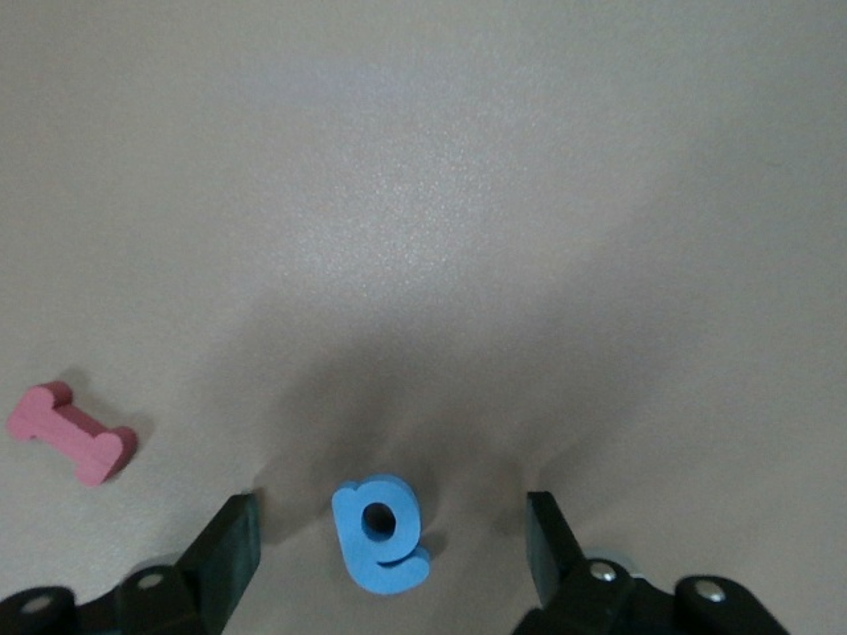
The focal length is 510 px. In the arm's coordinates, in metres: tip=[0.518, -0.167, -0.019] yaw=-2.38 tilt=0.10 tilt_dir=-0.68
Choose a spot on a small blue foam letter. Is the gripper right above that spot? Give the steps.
Small blue foam letter: at (379, 535)
Spot straight below the gripper: (392, 505)
Gap right in the image: about -0.003 m
Gap up in the image: about -0.004 m
Image right, in the arm's axes = (cos(yaw), sin(yaw)) = (cos(-2.38), sin(-2.38)) = (-0.724, -0.690)
Image up, in the arm's axes = (-sin(yaw), cos(yaw)) = (0.690, -0.724)
Move = gap right * image right + gap up * image up = -0.003 * (-0.724, -0.690) + (-0.004) * (0.690, -0.724) = (-0.001, 0.005) m
New position = tip + move = (0.518, -0.167) + (-0.001, 0.005) = (0.517, -0.162) m
Distance to move = sqrt((-0.001)^2 + 0.005^2) = 0.005 m
Lined up (within 0.02 m)? 0.005 < 0.02, so yes
